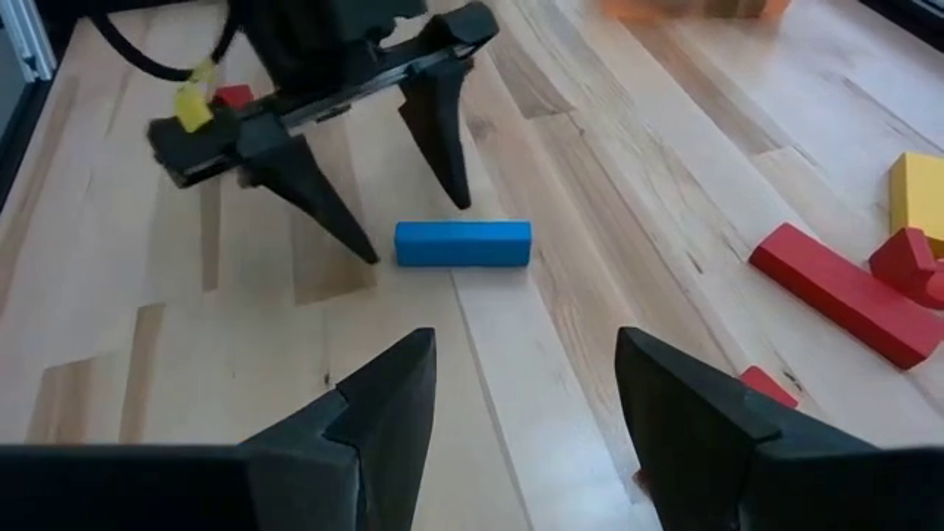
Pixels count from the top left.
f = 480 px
Before grasping the yellow block at (916, 201), does the gripper need to go left? Reply YES or NO.
=> NO.
What's the left-right separation from the fingertips to the blue block at (437, 244)? Tell me briefly.
=> Around 3 centimetres to the left.
Distance the end effector must still advance to draw level with the yellow block at (916, 201)? Tell me briefly.
=> 18 centimetres from the fingertips.
How far ahead of the fingertips, in the direction they point, is the blue block at (437, 244)? Tell me briefly.
=> Looks like 16 centimetres.
